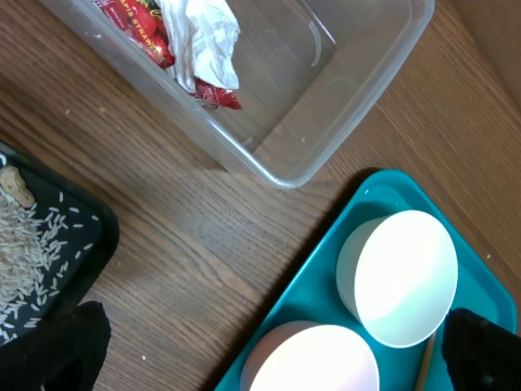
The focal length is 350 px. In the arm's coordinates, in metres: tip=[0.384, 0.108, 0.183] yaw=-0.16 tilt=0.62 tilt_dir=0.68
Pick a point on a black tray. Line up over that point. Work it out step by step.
Black tray: at (98, 232)
Going straight down, the gripper lands at: (165, 238)
Error right in the image ≈ -0.046 m
Error up in the image ≈ 0.006 m
Image right, in the arm's axes = (cos(yaw), sin(yaw)) = (cos(-0.16), sin(-0.16)) = (0.987, -0.159)
Image up, in the arm's axes = (-sin(yaw), cos(yaw)) = (0.159, 0.987)
Move = error right × image right + error up × image up = -0.046 × (0.987, -0.159) + 0.006 × (0.159, 0.987) = (-0.044, 0.013) m
Target = tip + move = (0.384, 0.108) + (-0.044, 0.013) = (0.340, 0.121) m
Length of the move = √((-0.044)² + 0.013²) = 0.046 m
Lined up before the move (within 0.02 m)? 0.046 ≥ 0.02, so no
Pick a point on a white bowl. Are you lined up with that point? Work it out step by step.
White bowl: at (310, 356)
Going straight down, the gripper lands at: (165, 238)
Error right in the image ≈ 0.106 m
Error up in the image ≈ -0.093 m
Image right, in the arm's axes = (cos(yaw), sin(yaw)) = (cos(-0.16), sin(-0.16)) = (0.987, -0.159)
Image up, in the arm's axes = (-sin(yaw), cos(yaw)) = (0.159, 0.987)
Move = error right × image right + error up × image up = 0.106 × (0.987, -0.159) + (-0.093) × (0.159, 0.987) = (0.090, -0.109) m
Target = tip + move = (0.384, 0.108) + (0.090, -0.109) = (0.474, -0.001) m
Length of the move = √(0.090² + (-0.109)²) = 0.141 m
Lined up (within 0.02 m)? 0.141 ≥ 0.02, so no
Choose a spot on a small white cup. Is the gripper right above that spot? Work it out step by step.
Small white cup: at (397, 267)
Going straight down, the gripper lands at: (165, 238)
Error right in the image ≈ 0.216 m
Error up in the image ≈ -0.036 m
Image right, in the arm's axes = (cos(yaw), sin(yaw)) = (cos(-0.16), sin(-0.16)) = (0.987, -0.159)
Image up, in the arm's axes = (-sin(yaw), cos(yaw)) = (0.159, 0.987)
Move = error right × image right + error up × image up = 0.216 × (0.987, -0.159) + (-0.036) × (0.159, 0.987) = (0.207, -0.070) m
Target = tip + move = (0.384, 0.108) + (0.207, -0.070) = (0.591, 0.038) m
Length of the move = √(0.207² + (-0.070)²) = 0.219 m
Lined up (within 0.02 m)? 0.219 ≥ 0.02, so no
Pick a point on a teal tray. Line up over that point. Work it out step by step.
Teal tray: at (390, 193)
Going straight down, the gripper lands at: (165, 238)
Error right in the image ≈ 0.215 m
Error up in the image ≈ 0.036 m
Image right, in the arm's axes = (cos(yaw), sin(yaw)) = (cos(-0.16), sin(-0.16)) = (0.987, -0.159)
Image up, in the arm's axes = (-sin(yaw), cos(yaw)) = (0.159, 0.987)
Move = error right × image right + error up × image up = 0.215 × (0.987, -0.159) + 0.036 × (0.159, 0.987) = (0.218, 0.001) m
Target = tip + move = (0.384, 0.108) + (0.218, 0.001) = (0.602, 0.109) m
Length of the move = √(0.218² + 0.001²) = 0.218 m
Lined up before the move (within 0.02 m)? 0.218 ≥ 0.02, so no
